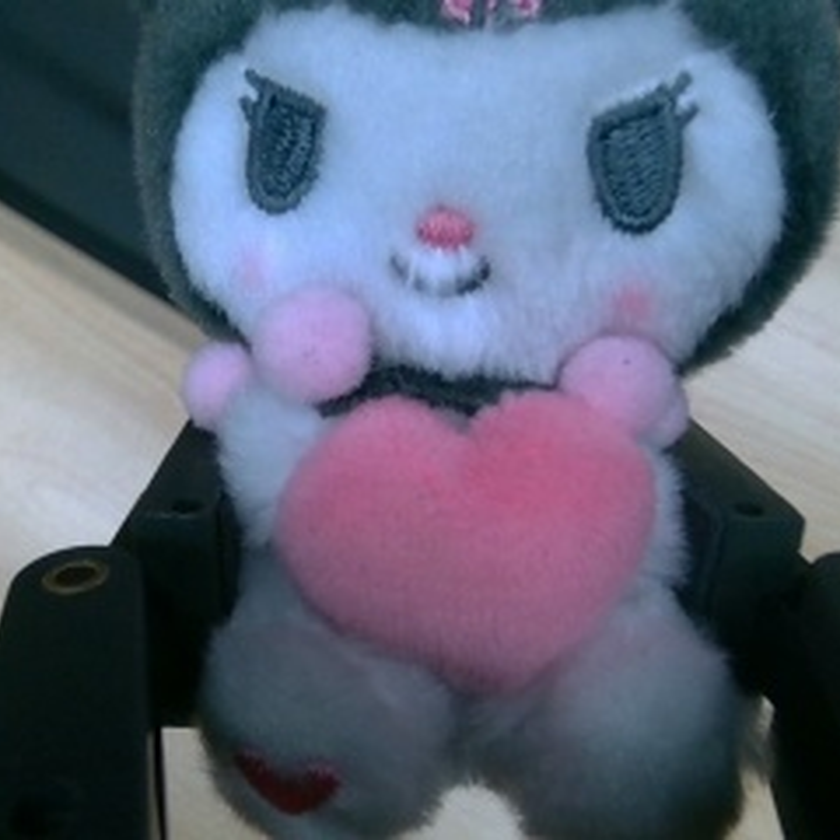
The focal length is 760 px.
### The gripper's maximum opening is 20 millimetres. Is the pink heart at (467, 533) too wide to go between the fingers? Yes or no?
Yes

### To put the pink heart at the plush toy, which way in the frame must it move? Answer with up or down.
Up

